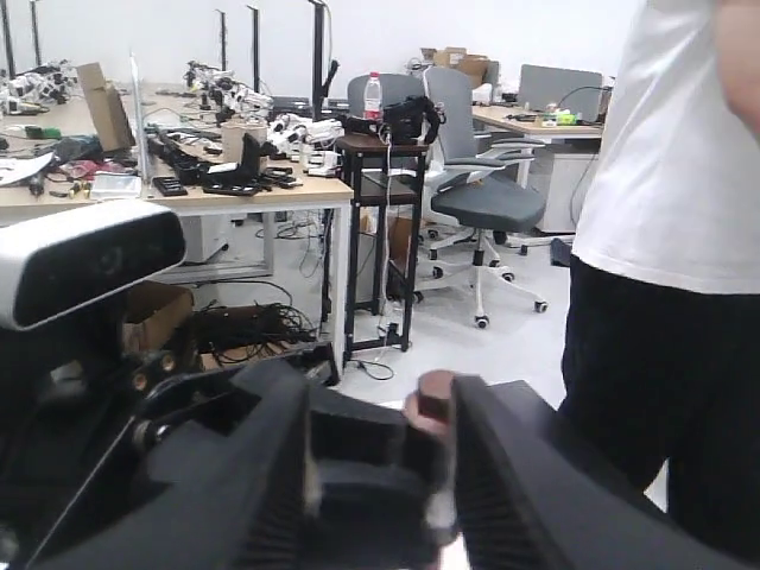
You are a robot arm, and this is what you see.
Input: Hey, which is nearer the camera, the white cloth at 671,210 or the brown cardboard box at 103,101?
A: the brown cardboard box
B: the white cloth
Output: B
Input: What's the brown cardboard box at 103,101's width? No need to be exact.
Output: 0.1 meters.
